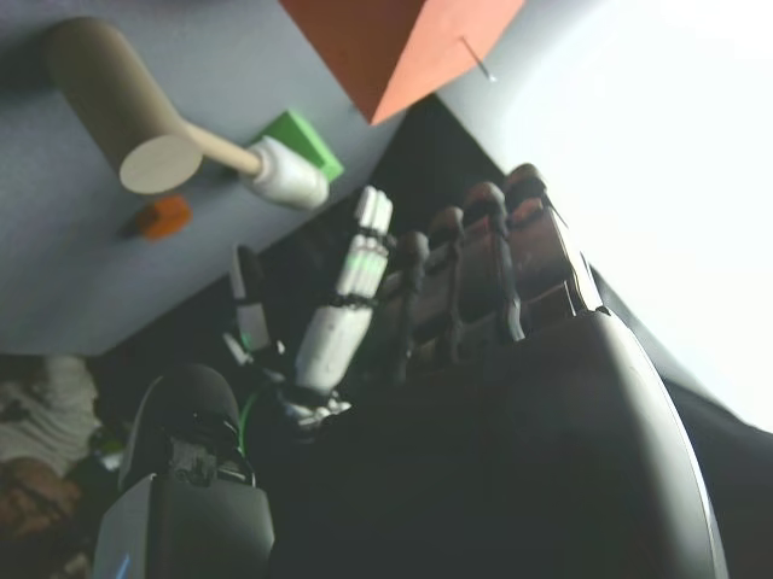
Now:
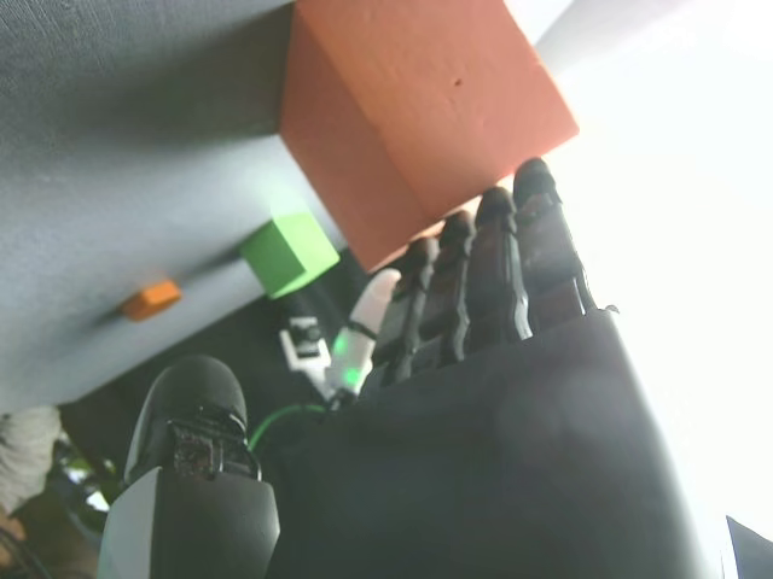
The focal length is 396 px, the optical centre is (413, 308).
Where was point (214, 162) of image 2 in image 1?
[210, 14]
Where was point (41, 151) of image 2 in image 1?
out of view
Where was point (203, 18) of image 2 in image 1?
out of view
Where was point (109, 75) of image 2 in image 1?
out of view
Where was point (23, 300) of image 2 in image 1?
[38, 182]
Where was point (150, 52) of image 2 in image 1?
out of view
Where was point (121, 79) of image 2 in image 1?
out of view
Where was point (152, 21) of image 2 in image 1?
out of view
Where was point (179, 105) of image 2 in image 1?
out of view
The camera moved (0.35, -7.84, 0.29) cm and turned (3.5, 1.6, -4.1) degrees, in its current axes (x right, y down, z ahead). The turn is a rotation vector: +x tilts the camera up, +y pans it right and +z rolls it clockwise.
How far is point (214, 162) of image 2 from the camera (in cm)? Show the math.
In image 1: (210, 14)
Lens distortion: small
Corrected for the turn = (210, 14) rotated by (-3.5, -1.6, 4.1) degrees = (225, 33)
Disparity in y = 33 − 162 = -129 px
Pixels from centre = 33 − 308 = -275 px
Depth = (focal length × move down − pixels from centre × move ahead) ÷ disparity = (396 × (-7.84) − (-275) × 0.29) ÷ (-129) = (-3104.64 − (-79.75)) ÷ (-129) = -3024.89 ÷ (-129) = 23.4 cm
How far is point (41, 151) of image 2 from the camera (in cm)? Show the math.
In image 1: out of view, so can't triangulate
Depth ≈ 14.4 cm
